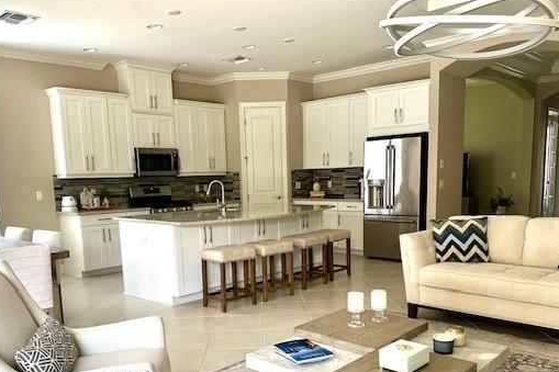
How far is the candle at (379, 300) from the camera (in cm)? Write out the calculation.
Edges: (378, 289), (378, 311)
Actual size ≈ 12.7 cm
Size in pixels = 311 − 289 = 22 px
Focal length ≈ 480 px
Distance = focal length × actual size ÷ size in pixels = 480 × 12.7 ÷ 22 = 277.1 cm
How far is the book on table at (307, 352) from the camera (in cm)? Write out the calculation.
Edges: (273, 345), (333, 355)
Actual size ≈ 31.4 cm
Size in pixels = √((333 − 273)² + (355 − 345)²) = 61 px
Distance = focal length × actual size ÷ size in pixels = 480 × 31.4 ÷ 61 = 247.1 cm
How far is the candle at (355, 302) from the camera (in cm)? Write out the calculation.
Edges: (355, 291), (355, 313)
Actual size ≈ 12.9 cm
Size in pixels = 313 − 291 = 22 px
Distance = focal length × actual size ÷ size in pixels = 480 × 12.9 ÷ 22 = 281.5 cm
